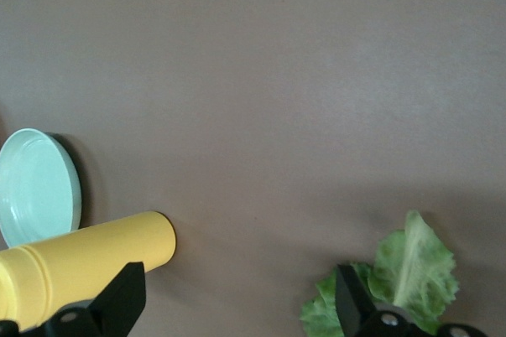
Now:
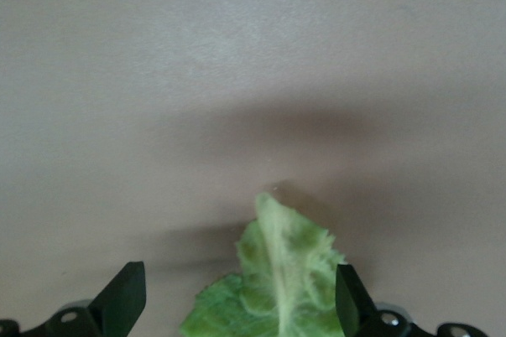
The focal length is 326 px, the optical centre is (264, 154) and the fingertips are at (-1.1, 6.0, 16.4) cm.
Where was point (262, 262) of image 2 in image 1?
[393, 260]
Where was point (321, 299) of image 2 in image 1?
[430, 306]
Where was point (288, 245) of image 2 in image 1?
[419, 252]
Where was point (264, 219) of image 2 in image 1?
[410, 227]
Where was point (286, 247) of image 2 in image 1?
[418, 253]
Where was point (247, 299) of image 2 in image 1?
[372, 285]
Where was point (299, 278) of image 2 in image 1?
[418, 281]
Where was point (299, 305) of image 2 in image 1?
[411, 303]
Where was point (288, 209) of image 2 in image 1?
[428, 227]
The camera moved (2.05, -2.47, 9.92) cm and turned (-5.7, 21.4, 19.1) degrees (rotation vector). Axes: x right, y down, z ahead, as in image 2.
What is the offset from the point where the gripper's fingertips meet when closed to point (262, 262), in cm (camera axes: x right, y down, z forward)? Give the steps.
In image 1: (393, 260)
Lens distortion: small
Without the rotation = (393, 260) rotated by (5.7, -21.4, -19.1) degrees = (285, 194)
Parallax in y = 194 − 262 = -68 px
Pixels from centre = 194 − 154 = 40 px
Depth = (focal length × move down − pixels from centre × move ahead) / parallax = (326 × (-2.47) − 40 × 9.92) / (-68) = (-805.22 − 396.8) / (-68) = -1202.02 / (-68) = 17.7 cm
Right of the camera = (x − centre x) × depth / focal length = (262 − 264) × 17.7 / 326 = -0.1 cm
Down from the camera = (y − centre y) × depth / focal length = (262 − 154) × 17.7 / 326 = 5.9 cm
From the fingertips = (right, down, depth) − fingertips = (-0.1, 5.9, 17.7) − (-1.1, 6.0, 16.4) = (1.0, -0.1, 1.3) cm
Would closing now pinch that exact spot? maybe
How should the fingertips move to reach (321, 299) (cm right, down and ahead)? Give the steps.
In image 1: (430, 306)
Lens distortion: small
Without the rotation = (430, 306) rotated by (5.7, -21.4, -19.1) degrees = (323, 219)
Parallax in y = 219 − 299 = -80 px
Pixels from centre = 219 − 154 = 65 px
Depth = (focal length × move down − pixels from centre × move ahead) / parallax = (326 × (-2.47) − 65 × 9.92) / (-80) = (-805.22 − 644.8) / (-80) = -1450.02 / (-80) = 18.1 cm
Right of the camera ≈ 3.2 cm
Down from the camera ≈ 8.2 cm
From the fingertips = (right, down, depth) − fingertips = (3.2, 8.2, 18.1) − (-1.1, 6.0, 16.4) = (4.3, 2.2, 1.7) cm
Would closing now pinch that exact spot? no
